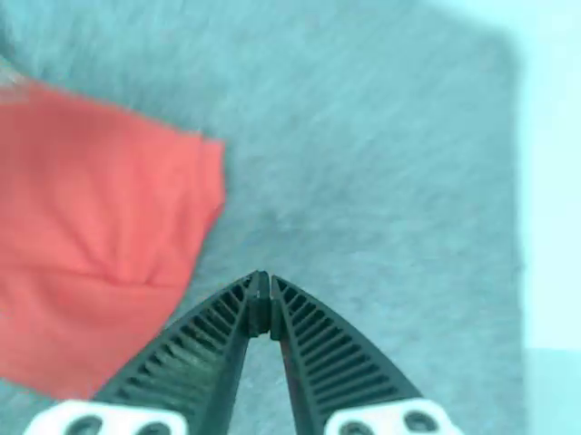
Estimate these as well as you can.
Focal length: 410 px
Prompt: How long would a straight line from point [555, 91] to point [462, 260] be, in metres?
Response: distance from point [555, 91] to point [462, 260] is roughly 0.266 metres

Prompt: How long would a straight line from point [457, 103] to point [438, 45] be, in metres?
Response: distance from point [457, 103] to point [438, 45] is roughly 0.082 metres

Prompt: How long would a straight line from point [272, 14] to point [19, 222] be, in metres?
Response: distance from point [272, 14] to point [19, 222] is roughly 0.314 metres

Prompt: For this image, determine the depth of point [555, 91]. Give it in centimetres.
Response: Point [555, 91] lies at roughly 54.3 centimetres from the camera.

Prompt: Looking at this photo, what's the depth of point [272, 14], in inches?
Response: Point [272, 14] appears at a camera distance of 17.2 inches.

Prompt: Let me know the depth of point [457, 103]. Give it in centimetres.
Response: The camera is separated from point [457, 103] by 54.6 centimetres.

